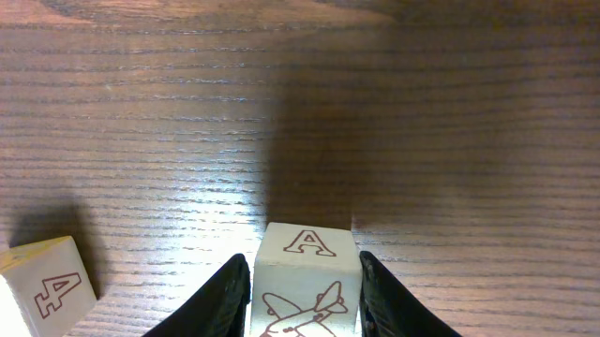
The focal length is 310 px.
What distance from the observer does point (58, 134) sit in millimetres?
111

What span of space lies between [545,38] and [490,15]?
0.019 meters

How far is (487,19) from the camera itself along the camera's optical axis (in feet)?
0.312

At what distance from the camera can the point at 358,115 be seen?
0.103 m

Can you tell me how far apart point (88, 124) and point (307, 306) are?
0.099 metres

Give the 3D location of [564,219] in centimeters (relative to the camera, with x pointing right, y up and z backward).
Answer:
(9.3, -1.8, -10.5)

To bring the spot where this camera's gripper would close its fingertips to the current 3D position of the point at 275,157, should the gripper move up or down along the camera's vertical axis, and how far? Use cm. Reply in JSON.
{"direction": "up", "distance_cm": 3.8}

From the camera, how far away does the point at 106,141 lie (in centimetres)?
11.0

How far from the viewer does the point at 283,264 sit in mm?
81

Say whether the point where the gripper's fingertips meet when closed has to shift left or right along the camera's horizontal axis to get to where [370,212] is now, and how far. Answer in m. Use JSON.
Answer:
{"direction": "right", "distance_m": 0.027}

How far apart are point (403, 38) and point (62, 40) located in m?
0.116

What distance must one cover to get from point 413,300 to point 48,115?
133mm

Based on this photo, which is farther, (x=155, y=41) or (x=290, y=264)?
(x=155, y=41)

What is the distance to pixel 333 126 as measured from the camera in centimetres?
10.4

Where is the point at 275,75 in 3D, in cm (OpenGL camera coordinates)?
(-0.7, 3.1, -10.2)

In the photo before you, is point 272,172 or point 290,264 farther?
point 272,172

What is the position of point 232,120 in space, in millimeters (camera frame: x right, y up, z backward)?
(-23, 16, -107)

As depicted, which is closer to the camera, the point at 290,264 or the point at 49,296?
the point at 290,264

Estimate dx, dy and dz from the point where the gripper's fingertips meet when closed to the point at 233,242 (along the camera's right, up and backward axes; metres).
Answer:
(-0.024, 0.006, -0.020)

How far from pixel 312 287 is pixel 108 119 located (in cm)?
9.2

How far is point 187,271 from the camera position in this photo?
0.118 m

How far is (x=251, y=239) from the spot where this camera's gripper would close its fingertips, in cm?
2.6

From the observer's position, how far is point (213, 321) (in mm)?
60

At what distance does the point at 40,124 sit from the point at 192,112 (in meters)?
0.058

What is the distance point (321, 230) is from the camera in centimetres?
10.1
